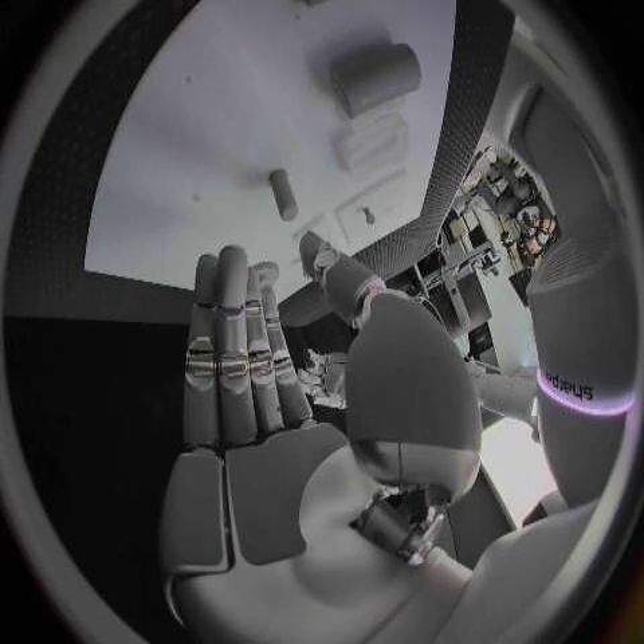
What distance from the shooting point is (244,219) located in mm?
177

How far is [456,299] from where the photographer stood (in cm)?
112.4

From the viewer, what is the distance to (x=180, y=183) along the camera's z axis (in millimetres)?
103

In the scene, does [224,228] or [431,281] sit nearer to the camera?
[224,228]

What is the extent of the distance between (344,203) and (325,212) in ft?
0.091

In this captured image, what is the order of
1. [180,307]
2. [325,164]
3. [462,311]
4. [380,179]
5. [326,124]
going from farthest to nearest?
[462,311] → [180,307] → [380,179] → [325,164] → [326,124]

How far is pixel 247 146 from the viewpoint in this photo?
0.361 feet

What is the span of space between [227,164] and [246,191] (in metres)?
0.033

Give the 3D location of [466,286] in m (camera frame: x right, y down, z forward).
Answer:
(1.189, -0.220, 1.137)

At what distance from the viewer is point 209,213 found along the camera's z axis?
0.479 feet

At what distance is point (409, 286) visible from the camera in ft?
5.060

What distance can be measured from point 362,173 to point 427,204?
0.217m

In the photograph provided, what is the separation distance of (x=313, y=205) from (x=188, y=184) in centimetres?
14.4

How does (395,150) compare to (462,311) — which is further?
(462,311)

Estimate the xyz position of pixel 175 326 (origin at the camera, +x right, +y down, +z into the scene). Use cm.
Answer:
(-28.6, 0.9, 29.8)

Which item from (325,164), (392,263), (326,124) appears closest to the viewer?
(326,124)

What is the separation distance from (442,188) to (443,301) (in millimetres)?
1254

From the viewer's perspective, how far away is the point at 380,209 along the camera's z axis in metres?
0.266

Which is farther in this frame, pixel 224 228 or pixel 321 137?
pixel 224 228

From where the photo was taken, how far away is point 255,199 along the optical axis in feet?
0.523

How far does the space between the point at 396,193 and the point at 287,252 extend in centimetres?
18.9

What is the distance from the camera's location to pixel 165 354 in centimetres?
26.6

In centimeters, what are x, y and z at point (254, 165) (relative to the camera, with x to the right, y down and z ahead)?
(-5.3, -10.6, 12.7)
